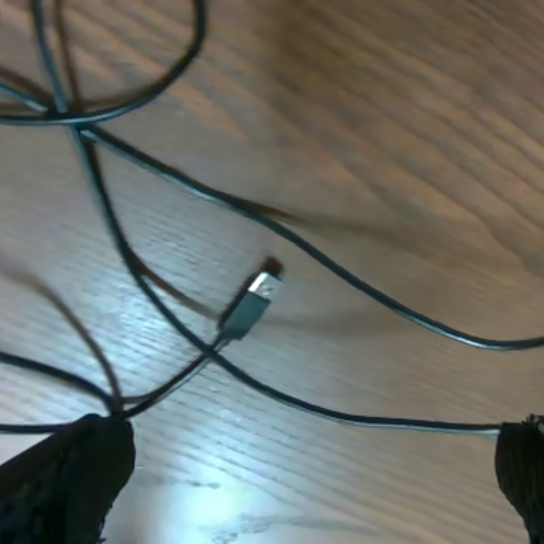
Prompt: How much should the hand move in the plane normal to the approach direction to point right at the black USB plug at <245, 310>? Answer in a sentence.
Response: Move the gripper 3.6 centimeters to the left and 5.3 centimeters down.

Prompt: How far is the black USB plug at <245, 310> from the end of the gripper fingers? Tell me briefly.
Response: Estimated at 15.5 centimeters.

